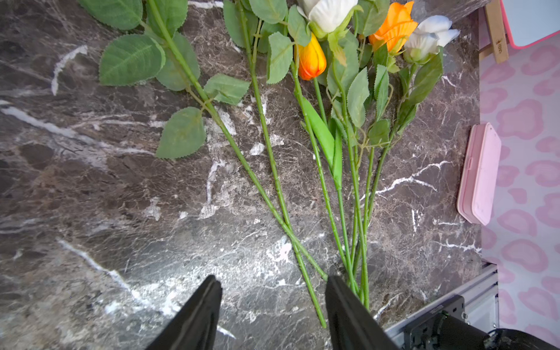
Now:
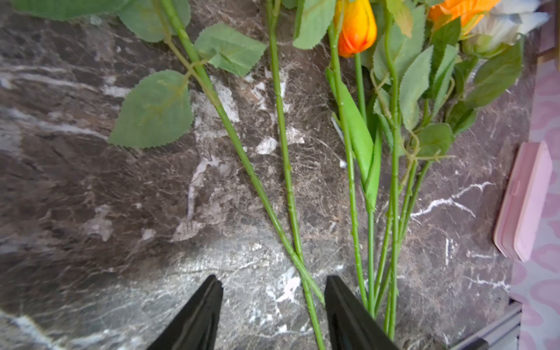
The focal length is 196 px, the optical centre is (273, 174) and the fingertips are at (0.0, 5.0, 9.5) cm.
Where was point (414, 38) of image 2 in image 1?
[351, 64]
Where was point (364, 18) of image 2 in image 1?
[314, 55]
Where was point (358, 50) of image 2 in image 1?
[314, 75]
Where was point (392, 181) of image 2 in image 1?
[351, 166]
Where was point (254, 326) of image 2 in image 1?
[260, 280]
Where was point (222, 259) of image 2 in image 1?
[233, 231]
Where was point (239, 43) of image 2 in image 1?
[232, 84]
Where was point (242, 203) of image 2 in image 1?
[243, 191]
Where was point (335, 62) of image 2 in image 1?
[298, 87]
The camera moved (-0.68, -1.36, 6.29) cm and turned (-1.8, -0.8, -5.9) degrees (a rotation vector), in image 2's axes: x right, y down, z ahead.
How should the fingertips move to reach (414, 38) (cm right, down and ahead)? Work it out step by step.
In image 1: (351, 64)
Lens distortion: small
With the camera's turn undone = (351, 64) rotated by (1.8, 0.8, 5.9) degrees = (367, 64)
Disparity in x = 367 - 414 = -47 px
Pixels from centre = 367 - 273 = 94 px
Depth = (focal length * move right - pixels from centre * move ahead) / disparity = (196 * (-0.68) - 94 * 6.29) / (-47) = (-133.28 - 591.26) / (-47) = -724.54 / (-47) = 15.4 cm
Right of the camera ≈ 11.1 cm
Down from the camera ≈ -10.0 cm
Offset = (right, down, depth) - fingertips = (11.1, -10.0, 15.4) - (0.0, 5.0, 9.5) = (11.1, -15.0, 5.9) cm
Between the fingers? no
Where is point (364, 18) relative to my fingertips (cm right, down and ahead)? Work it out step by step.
In image 1: (314, 55)
Lens distortion: small
With the camera's turn undone = (314, 55) rotated by (1.8, 0.8, 5.9) degrees = (330, 51)
Disparity in x = 330 - 364 = -34 px
Pixels from centre = 330 - 273 = 57 px
Depth = (focal length * move right - pixels from centre * move ahead) / disparity = (196 * (-0.68) - 57 * 6.29) / (-34) = (-133.28 - 358.53) / (-34) = -491.81 / (-34) = 14.5 cm
Right of the camera ≈ 6.7 cm
Down from the camera ≈ -10.9 cm
Offset = (right, down, depth) - fingertips = (6.7, -10.9, 14.5) - (0.0, 5.0, 9.5) = (6.7, -15.9, 5.0) cm
Between the fingers? no
